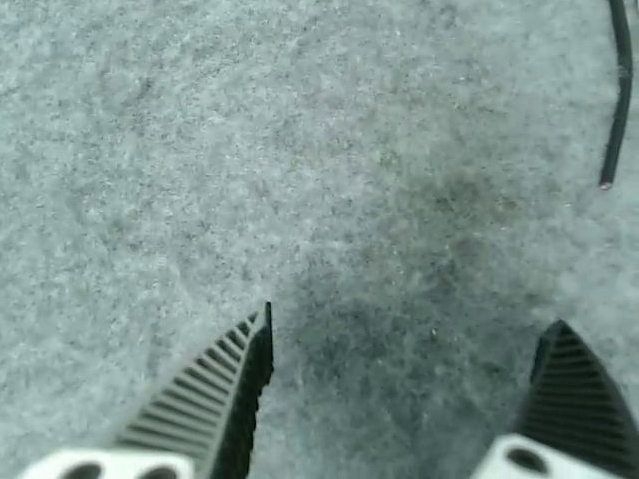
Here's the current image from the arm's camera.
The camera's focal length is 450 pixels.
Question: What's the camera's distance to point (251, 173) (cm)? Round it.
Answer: 16 centimeters

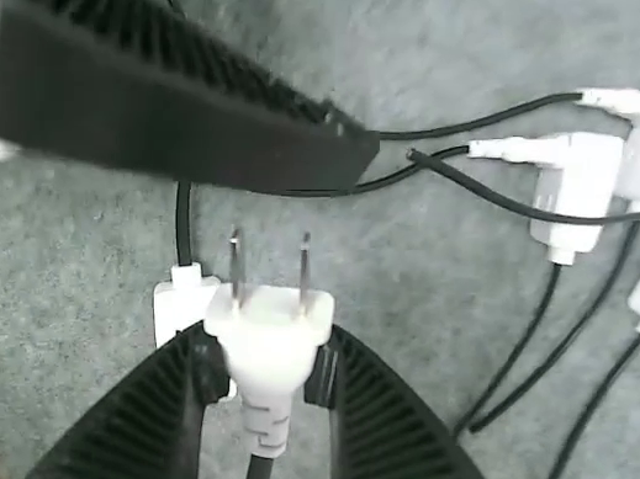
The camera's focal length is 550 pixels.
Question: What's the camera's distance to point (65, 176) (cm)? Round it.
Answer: 21 centimeters

